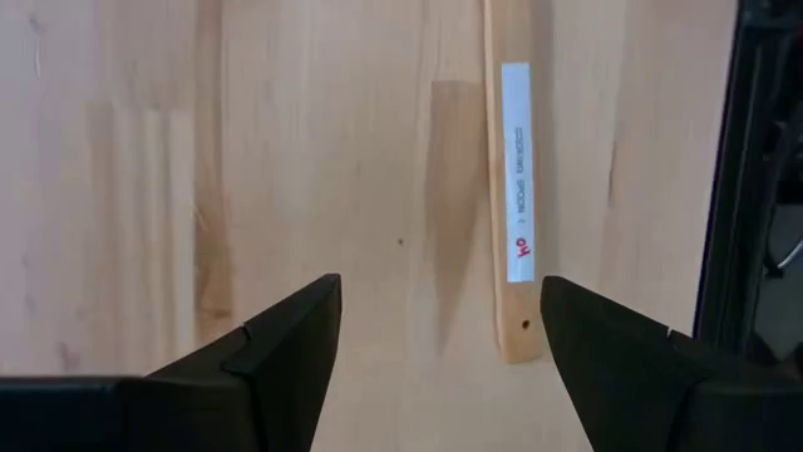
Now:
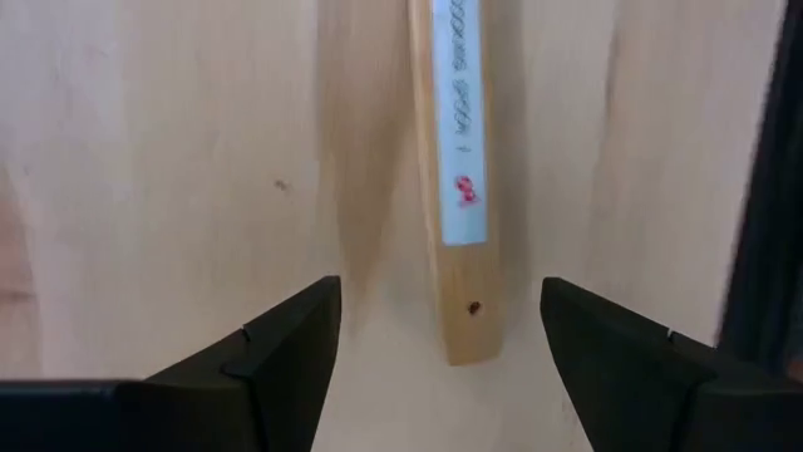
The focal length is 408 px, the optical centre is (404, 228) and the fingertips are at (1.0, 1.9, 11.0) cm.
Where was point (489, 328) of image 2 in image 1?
[536, 338]
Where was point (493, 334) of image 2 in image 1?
[538, 342]
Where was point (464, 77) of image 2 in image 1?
[523, 177]
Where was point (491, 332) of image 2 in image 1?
[537, 340]
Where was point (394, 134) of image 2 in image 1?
[475, 211]
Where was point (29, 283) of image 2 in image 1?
[229, 304]
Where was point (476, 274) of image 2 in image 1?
[527, 302]
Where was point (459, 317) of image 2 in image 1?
[516, 330]
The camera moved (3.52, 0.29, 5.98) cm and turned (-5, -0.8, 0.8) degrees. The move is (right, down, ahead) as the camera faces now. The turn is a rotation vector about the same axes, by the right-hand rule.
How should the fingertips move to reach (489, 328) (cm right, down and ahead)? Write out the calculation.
Match in image 1: (536, 338)
Lens distortion: small
Without the rotation = (536, 338) rotated by (5, 0.8, -0.8) degrees = (541, 299)
Parallax in x = 541 - 489 = 52 px
Pixels from centre = 541 - 404 = 137 px
Depth = (focal length * move right - pixels from centre * move ahead) / parallax = (408 * 3.52 - 137 * 5.98) / 52 = (1436.16 - 819.26) / 52 = 616.9 / 52 = 11.9 cm
Right of the camera = (x - centre x) * depth / focal length = (489 - 404) * 11.9 / 408 = 2.5 cm
Down from the camera = (y - centre y) * depth / focal length = (328 - 228) * 11.9 / 408 = 2.9 cm
From the fingertips = (right, down, depth) - fingertips = (2.5, 2.9, 11.9) - (1.0, 1.9, 11.0) = (1.5, 1.0, 0.9) cm
Between the fingers? maybe
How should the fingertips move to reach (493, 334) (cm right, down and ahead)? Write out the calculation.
Match in image 1: (538, 342)
Lens distortion: small
Without the rotation = (538, 342) rotated by (5, 0.8, -0.8) degrees = (543, 303)
Parallax in x = 543 - 493 = 50 px
Pixels from centre = 543 - 404 = 139 px
Depth = (focal length * move right - pixels from centre * move ahead) / parallax = (408 * 3.52 - 139 * 5.98) / 50 = (1436.16 - 831.22) / 50 = 604.94 / 50 = 12.1 cm
Right of the camera = (x - centre x) * depth / focal length = (493 - 404) * 12.1 / 408 = 2.6 cm
Down from the camera = (y - centre y) * depth / focal length = (334 - 228) * 12.1 / 408 = 3.1 cm
From the fingertips = (right, down, depth) - fingertips = (2.6, 3.1, 12.1) - (1.0, 1.9, 11.0) = (1.6, 1.2, 1.1) cm
Between the fingers? maybe
